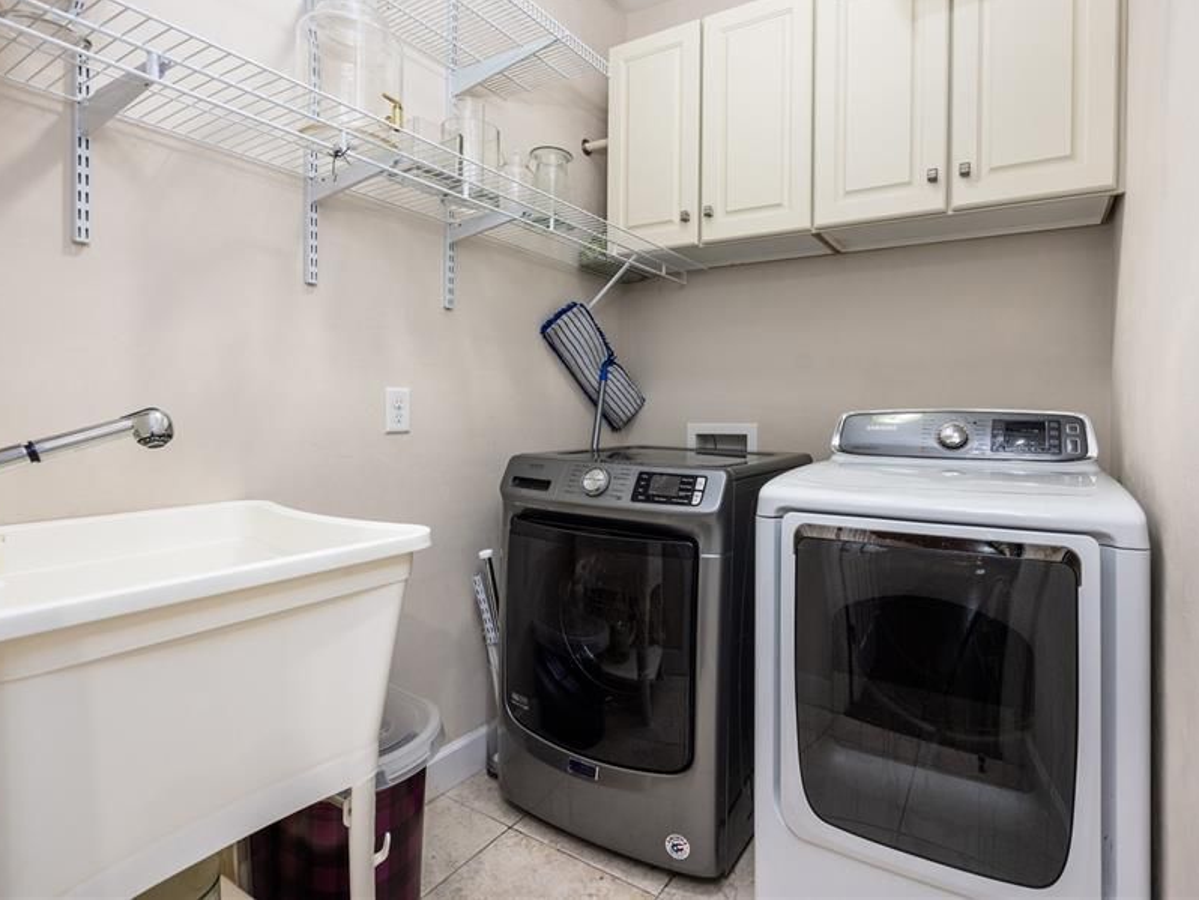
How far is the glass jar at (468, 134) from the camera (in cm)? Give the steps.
Endpoints: (456, 100), (496, 170)
Real size ≈ 21.8 cm
Size in the image = √((496 − 456)² + (170 − 100)²) = 81 px
Focal length ≈ 620 px
Depth = focal length × real size ÷ size in the image = 620 × 21.8 ÷ 81 = 166.9 cm
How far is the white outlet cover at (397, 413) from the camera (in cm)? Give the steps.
Endpoints: (397, 387), (397, 434)
Real size ≈ 12.7 cm
Size in the image = 434 − 387 = 47 px
Depth = focal length × real size ÷ size in the image = 620 × 12.7 ÷ 47 = 167.5 cm
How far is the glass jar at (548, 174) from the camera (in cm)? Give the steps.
Endpoints: (552, 145), (552, 196)
Real size ≈ 15.8 cm
Size in the image = 196 − 145 = 51 px
Depth = focal length × real size ÷ size in the image = 620 × 15.8 ÷ 51 = 192.1 cm
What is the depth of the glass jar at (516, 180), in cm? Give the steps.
Endpoints: (517, 151), (517, 217)
Real size ≈ 18.5 cm
Size in the image = 217 − 151 = 66 px
Depth = focal length × real size ÷ size in the image = 620 × 18.5 ÷ 66 = 173.8 cm
